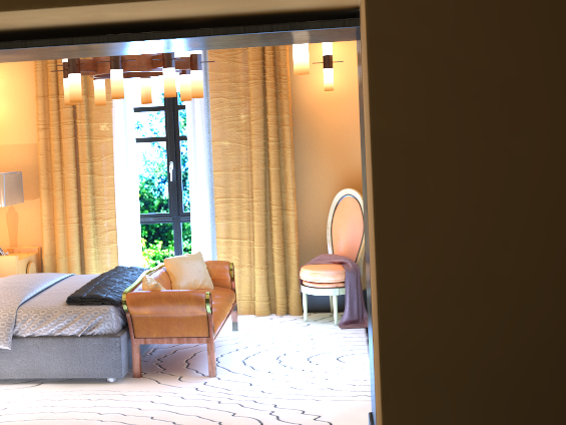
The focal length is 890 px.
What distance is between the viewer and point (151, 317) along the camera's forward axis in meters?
6.14

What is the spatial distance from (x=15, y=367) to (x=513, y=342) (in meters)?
3.77

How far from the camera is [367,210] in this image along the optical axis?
408 cm

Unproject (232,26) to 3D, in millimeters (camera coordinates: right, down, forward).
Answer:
(-228, -847, 4014)

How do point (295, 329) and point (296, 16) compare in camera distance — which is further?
point (295, 329)

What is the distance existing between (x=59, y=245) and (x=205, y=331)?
270 cm

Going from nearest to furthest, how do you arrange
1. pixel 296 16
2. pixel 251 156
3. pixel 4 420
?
pixel 296 16 < pixel 4 420 < pixel 251 156

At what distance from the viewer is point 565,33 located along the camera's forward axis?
11.2 feet

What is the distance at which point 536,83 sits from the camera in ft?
11.2

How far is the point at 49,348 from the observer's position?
19.8ft

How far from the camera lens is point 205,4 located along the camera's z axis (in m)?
3.64

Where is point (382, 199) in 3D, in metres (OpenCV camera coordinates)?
(0.38, -0.05, 3.49)

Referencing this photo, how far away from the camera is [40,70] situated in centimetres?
816

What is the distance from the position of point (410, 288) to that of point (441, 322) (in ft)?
0.58

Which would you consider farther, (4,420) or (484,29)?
(4,420)

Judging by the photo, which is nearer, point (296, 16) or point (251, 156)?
point (296, 16)

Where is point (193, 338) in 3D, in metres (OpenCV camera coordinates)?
(-0.62, 0.87, 6.14)

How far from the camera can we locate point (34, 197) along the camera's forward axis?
27.8 feet

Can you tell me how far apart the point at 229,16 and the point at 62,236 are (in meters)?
4.74

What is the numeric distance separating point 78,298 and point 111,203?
2.27m

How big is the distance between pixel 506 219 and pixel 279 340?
398 cm

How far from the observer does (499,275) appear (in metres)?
3.49

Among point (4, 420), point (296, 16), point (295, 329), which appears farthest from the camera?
point (295, 329)
